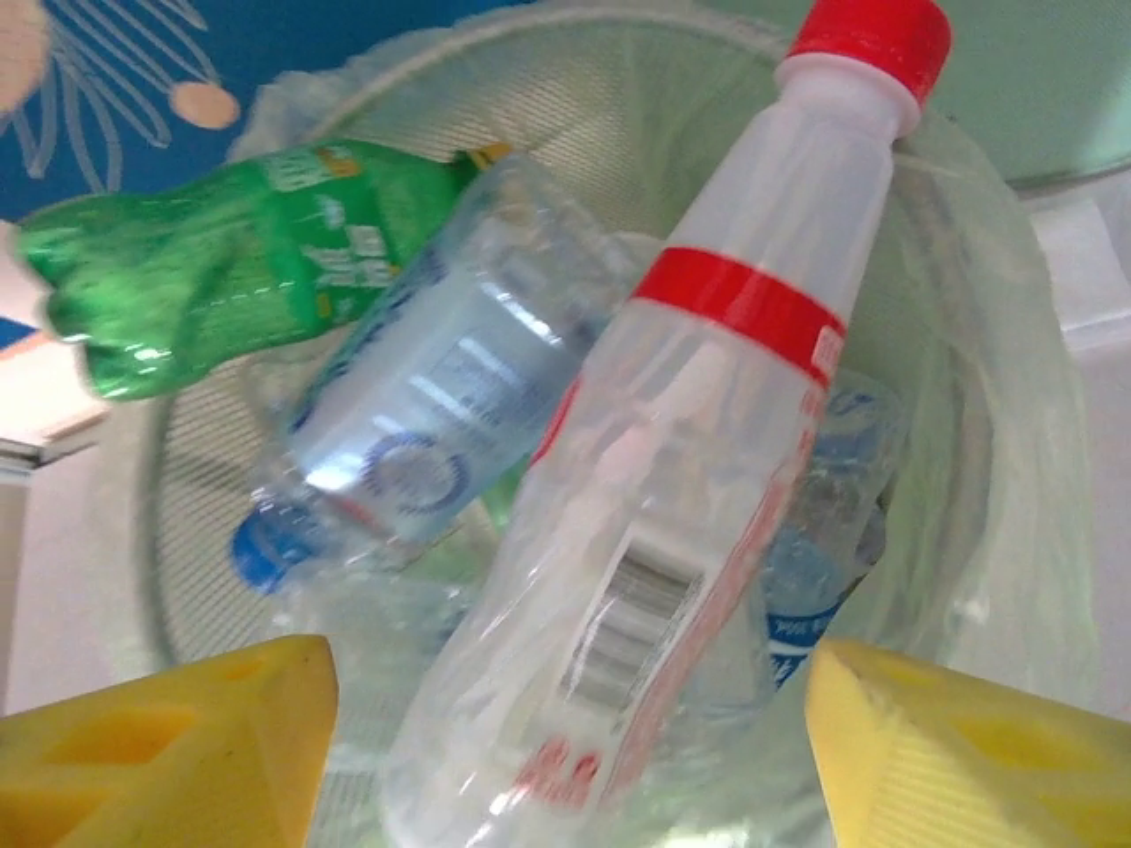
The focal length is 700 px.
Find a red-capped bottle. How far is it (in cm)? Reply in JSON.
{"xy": [707, 442], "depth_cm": 13.0}
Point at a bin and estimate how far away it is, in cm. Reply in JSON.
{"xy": [195, 530], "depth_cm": 24.4}
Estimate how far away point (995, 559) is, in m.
0.130
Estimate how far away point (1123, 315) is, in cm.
36.6
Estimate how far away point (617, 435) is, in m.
0.134
